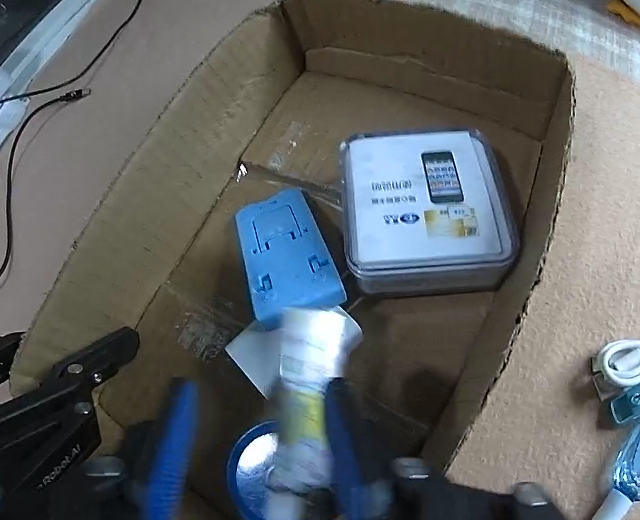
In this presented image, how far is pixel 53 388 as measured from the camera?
13.3cm

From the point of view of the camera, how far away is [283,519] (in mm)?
131

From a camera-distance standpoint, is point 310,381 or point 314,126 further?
point 314,126

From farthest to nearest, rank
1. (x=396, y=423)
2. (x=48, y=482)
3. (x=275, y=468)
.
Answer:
(x=396, y=423) > (x=275, y=468) > (x=48, y=482)

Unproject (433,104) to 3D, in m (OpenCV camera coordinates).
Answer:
(0.067, -0.088, 0.218)

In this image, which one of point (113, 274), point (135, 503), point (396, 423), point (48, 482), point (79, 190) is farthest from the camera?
point (79, 190)

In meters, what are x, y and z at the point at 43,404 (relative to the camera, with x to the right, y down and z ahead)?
(-0.104, 0.055, 0.124)

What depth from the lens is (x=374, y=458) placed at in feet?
0.264

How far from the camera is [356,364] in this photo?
17.6 centimetres

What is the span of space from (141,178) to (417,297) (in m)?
0.140

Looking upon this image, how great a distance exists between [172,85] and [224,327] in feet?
0.670

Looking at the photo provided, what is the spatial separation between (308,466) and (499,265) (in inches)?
4.02

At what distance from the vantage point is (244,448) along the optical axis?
158 millimetres

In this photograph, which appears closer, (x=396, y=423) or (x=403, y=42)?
(x=396, y=423)

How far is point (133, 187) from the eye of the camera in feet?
0.586

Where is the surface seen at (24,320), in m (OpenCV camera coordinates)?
(-0.209, 0.042, 0.236)

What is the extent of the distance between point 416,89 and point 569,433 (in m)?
0.194

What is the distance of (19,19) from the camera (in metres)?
0.361

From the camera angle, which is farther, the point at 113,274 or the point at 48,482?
the point at 113,274

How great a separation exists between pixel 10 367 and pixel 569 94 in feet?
0.928

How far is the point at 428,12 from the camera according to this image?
17.0 centimetres

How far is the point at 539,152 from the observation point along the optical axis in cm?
19.3

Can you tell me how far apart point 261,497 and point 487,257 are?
130mm
